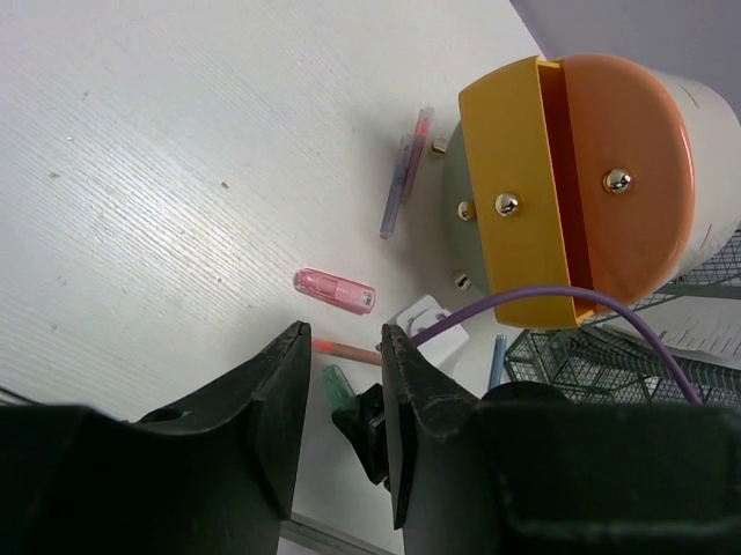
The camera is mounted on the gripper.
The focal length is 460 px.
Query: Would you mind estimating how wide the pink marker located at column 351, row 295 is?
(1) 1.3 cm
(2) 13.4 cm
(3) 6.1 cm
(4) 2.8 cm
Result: 4
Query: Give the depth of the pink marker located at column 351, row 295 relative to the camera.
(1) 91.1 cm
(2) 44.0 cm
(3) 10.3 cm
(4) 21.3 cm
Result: 2
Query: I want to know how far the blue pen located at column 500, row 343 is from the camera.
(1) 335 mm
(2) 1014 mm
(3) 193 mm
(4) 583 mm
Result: 4
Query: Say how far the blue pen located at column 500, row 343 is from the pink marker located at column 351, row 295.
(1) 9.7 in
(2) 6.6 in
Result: 1
